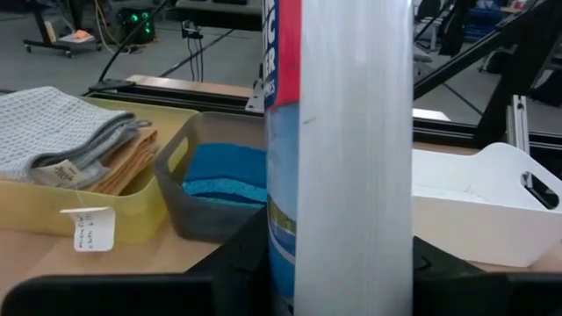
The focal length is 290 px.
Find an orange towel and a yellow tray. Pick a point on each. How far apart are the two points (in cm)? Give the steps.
Orange towel: pixel (132, 157), depth ≈ 30.6 cm
Yellow tray: pixel (32, 203), depth ≈ 24.5 cm
Difference in the image plane ≈ 6.9 cm
Depth difference = 30.6 - 24.5 = 6.1 cm
Straight-line distance = sqrt(difference in the image plane^2 + depth difference^2) = sqrt(6.9^2 + 6.1^2) = 9.2 cm
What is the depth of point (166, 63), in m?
3.486
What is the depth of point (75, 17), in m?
3.933
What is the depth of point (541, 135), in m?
0.562
